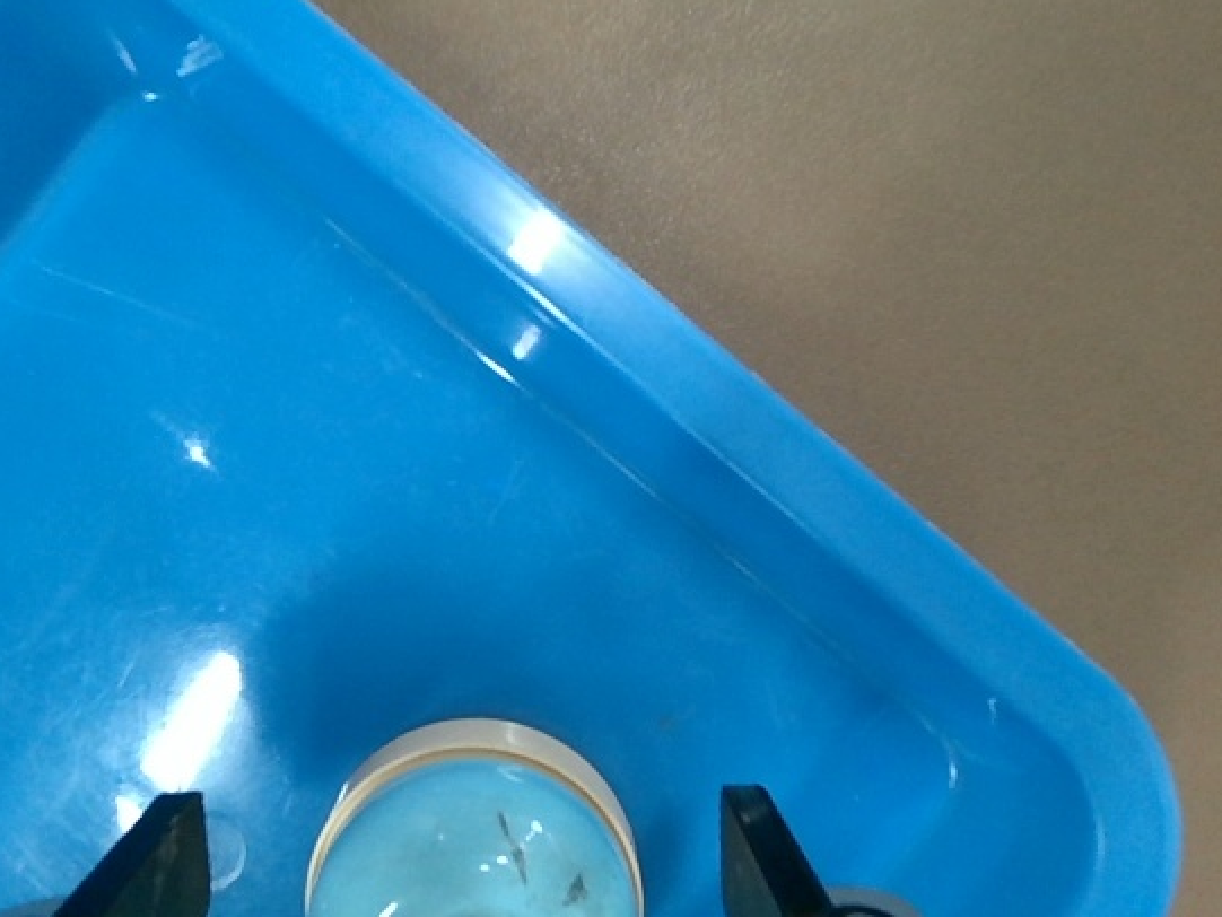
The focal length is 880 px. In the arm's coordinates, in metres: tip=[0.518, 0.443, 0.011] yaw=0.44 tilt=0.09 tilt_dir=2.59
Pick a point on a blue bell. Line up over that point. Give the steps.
Blue bell: pixel (475, 872)
Spot straight below the gripper: (462, 804)
Offset right in the picture ~ 0.005 m
Offset up in the picture ~ -0.004 m
Picture right, in the arm's axes = (cos(yaw), sin(yaw)) = (cos(0.44), sin(0.44)) = (0.905, 0.426)
Picture up, in the arm's axes = (-sin(yaw), cos(yaw)) = (-0.426, 0.905)
Move = offset right * picture right + offset up * picture up = 0.005 * (0.905, 0.426) + (-0.004) * (-0.426, 0.905) = (0.006, -0.001) m
Goal = tip + move = (0.518, 0.443) + (0.006, -0.001) = (0.524, 0.442) m
Distance to move = sqrt(0.006**2 + (-0.001)**2) = 0.006 m
Lined up before the move (within 0.02 m)? 0.006 < 0.02, so yes
